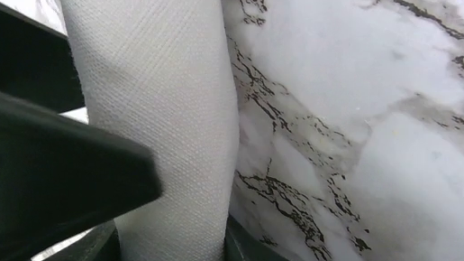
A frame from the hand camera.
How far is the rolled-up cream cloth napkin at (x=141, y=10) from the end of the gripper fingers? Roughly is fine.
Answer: 9 centimeters
